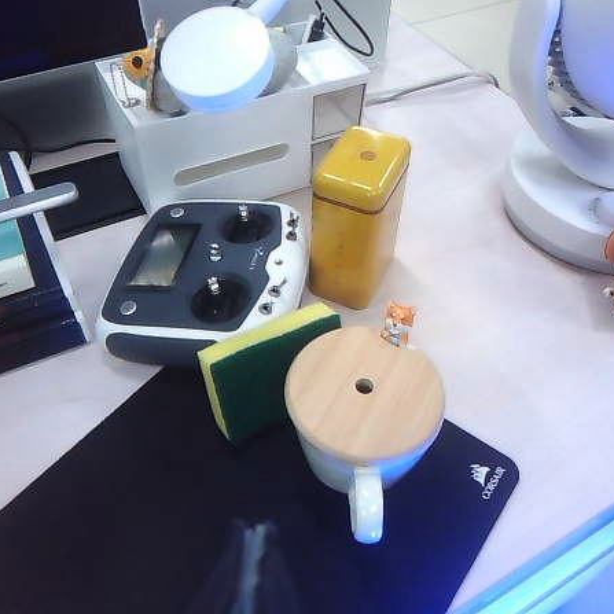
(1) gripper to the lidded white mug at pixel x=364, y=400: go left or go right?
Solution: Right.
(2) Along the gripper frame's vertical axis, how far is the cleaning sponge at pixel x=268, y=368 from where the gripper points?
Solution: Down: 18.8 centimetres.
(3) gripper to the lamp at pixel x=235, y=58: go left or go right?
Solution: Left.
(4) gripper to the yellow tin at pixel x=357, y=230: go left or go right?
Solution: Right.
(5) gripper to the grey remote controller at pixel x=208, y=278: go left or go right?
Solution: Left.
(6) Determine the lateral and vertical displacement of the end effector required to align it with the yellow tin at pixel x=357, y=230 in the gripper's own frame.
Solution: Right: 4.0 centimetres, down: 12.1 centimetres.
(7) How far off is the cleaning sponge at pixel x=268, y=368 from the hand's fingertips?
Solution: 35.1 centimetres.
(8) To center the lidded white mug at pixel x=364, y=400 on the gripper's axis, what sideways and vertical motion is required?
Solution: Right: 3.9 centimetres, down: 17.8 centimetres.
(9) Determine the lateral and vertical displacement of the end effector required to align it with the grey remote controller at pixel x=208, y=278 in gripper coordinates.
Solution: Left: 8.1 centimetres, down: 16.1 centimetres.
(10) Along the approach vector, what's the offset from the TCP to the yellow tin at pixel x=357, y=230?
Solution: 39.0 centimetres.
